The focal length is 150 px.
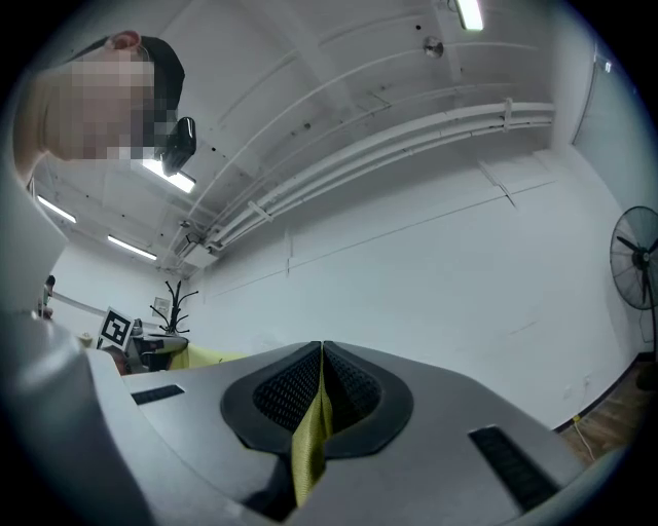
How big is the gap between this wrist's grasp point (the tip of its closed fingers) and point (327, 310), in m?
1.326

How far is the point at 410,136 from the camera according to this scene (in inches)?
41.22

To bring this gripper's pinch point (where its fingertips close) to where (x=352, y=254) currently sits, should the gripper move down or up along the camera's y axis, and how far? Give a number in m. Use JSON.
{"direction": "up", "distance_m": 0.148}

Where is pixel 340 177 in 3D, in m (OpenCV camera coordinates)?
(0.125, -0.854, 1.401)

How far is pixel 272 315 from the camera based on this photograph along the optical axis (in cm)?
167.0

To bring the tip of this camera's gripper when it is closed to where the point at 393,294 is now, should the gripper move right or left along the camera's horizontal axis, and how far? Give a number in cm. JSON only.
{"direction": "right", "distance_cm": 52.0}

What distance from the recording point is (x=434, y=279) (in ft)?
3.406

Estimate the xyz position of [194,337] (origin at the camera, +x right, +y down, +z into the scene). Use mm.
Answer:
(-2856, 1575, 2538)

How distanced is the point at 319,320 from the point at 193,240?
254.0cm

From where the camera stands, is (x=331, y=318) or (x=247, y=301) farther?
(x=247, y=301)

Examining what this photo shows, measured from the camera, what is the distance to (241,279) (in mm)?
2228

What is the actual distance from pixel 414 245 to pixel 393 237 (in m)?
0.202

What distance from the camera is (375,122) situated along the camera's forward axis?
1.474 metres

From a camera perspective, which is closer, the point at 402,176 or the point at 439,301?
the point at 439,301

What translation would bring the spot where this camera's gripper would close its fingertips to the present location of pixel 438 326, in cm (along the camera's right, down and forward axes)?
(78.4, 38.4, 80.9)

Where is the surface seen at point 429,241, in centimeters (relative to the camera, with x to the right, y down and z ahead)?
(83.8, -18.5, 114.7)

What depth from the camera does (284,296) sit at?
66.45 inches

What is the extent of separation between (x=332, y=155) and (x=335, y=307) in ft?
4.438

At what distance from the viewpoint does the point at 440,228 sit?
113.1 cm

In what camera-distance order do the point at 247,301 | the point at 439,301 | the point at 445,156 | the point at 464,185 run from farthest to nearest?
the point at 247,301 → the point at 445,156 → the point at 464,185 → the point at 439,301

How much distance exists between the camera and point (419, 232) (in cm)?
121.2

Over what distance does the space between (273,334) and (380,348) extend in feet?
3.700

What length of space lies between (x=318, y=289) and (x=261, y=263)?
42.03 inches

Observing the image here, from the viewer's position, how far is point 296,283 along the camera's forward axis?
5.471 feet

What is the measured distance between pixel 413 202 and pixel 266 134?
2.002 m

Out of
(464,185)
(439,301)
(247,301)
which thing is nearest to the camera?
(439,301)
